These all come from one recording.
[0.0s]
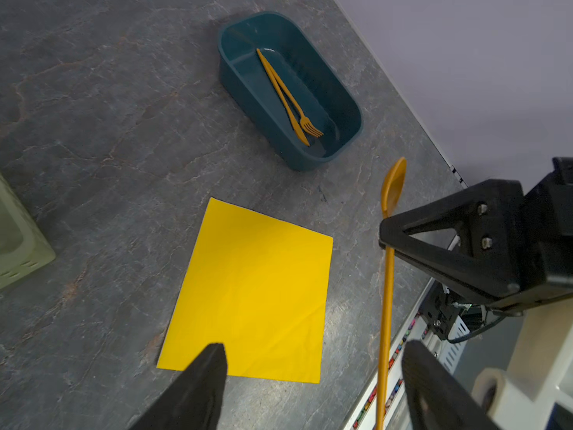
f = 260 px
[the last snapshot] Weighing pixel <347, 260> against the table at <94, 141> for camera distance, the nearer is the table at <94, 141>.
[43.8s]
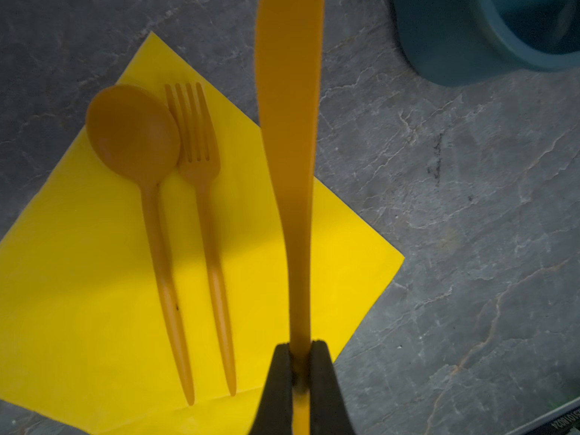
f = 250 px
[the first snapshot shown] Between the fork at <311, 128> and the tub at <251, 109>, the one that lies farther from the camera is the fork.
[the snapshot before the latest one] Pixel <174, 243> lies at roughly 35.2 centimeters from the camera.
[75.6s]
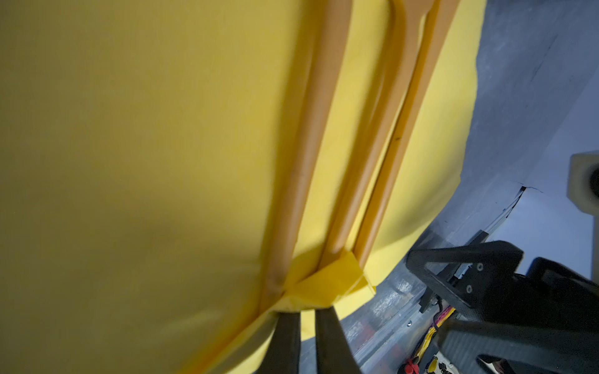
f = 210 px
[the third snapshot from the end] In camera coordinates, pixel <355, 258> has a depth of 44.3 centimeters.
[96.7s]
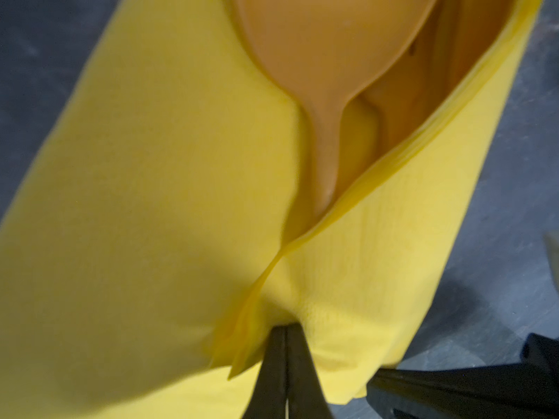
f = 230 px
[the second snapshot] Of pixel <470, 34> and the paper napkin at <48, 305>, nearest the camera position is pixel <470, 34>.
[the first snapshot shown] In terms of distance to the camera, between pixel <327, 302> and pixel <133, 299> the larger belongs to pixel <327, 302>.
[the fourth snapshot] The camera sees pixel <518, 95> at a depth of 9.0 centimeters.
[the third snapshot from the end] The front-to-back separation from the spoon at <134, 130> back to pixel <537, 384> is 10.5 centimeters.
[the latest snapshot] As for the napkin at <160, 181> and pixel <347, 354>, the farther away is pixel <347, 354>.
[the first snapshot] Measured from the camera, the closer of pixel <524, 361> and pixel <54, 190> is pixel <524, 361>.
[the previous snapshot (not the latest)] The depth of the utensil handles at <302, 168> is 6.0 centimeters.
